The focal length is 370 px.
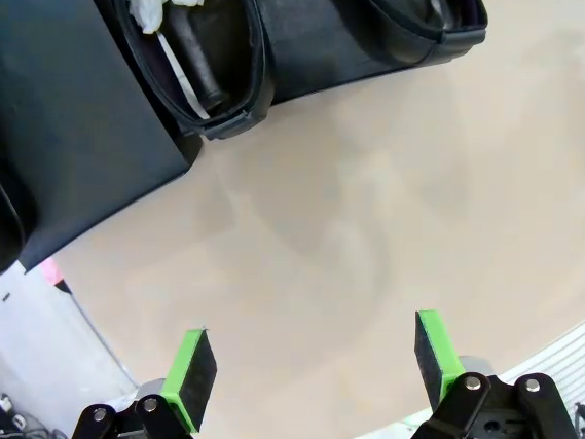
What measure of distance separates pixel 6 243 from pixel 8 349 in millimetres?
2005

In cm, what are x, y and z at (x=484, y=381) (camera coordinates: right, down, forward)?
(5.5, 4.6, 9.0)

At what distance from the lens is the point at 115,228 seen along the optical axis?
14.02 inches

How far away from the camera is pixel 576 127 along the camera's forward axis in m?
0.313

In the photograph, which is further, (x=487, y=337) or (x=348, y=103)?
(x=487, y=337)

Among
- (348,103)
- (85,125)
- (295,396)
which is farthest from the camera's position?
(295,396)

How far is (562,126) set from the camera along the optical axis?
314 millimetres

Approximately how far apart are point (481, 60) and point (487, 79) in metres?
0.020

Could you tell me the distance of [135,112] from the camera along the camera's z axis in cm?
25.2

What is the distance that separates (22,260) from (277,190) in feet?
0.866

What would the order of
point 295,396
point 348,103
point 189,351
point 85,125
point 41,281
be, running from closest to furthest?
point 189,351
point 85,125
point 348,103
point 295,396
point 41,281

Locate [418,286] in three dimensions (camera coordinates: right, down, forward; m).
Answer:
(0.130, 0.069, 0.365)

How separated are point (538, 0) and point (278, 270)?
397mm

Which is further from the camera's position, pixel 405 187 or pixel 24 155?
pixel 405 187

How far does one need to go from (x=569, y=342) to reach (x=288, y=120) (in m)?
0.654

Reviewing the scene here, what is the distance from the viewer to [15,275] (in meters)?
1.408

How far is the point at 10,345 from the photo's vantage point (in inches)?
60.56

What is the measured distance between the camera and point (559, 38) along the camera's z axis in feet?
0.945

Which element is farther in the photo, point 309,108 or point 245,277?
point 245,277

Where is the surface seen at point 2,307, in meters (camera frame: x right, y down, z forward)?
(-1.501, 0.445, 1.469)

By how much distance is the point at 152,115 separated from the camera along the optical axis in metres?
0.254

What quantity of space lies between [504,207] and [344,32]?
0.780 feet

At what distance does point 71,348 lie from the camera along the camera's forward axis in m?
1.501
